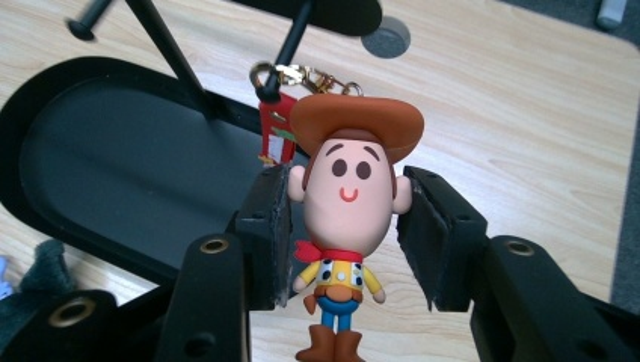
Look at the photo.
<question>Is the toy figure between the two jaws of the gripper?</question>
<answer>Yes, the toy figure is between the two jaws.</answer>
<question>Looking at this photo, what's the depth of the spot at (248, 186) in centimetres? Return JSON.</question>
<answer>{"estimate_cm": 28.3}</answer>
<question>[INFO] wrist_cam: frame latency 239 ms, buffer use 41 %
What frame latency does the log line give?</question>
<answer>239 ms</answer>
<question>What margin of depth does the spot at (447, 15) have over the cowboy figure keychain near (343, 227) in centimetres? Return JSON.</question>
<answer>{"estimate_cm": 24.2}</answer>
<question>Is the spot at (459, 214) at less than 4.2 centimeters from the camera? Return JSON.</question>
<answer>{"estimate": false}</answer>
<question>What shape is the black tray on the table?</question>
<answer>A long oval with rounded ends</answer>
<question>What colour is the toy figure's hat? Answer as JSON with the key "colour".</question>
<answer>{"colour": "brown"}</answer>
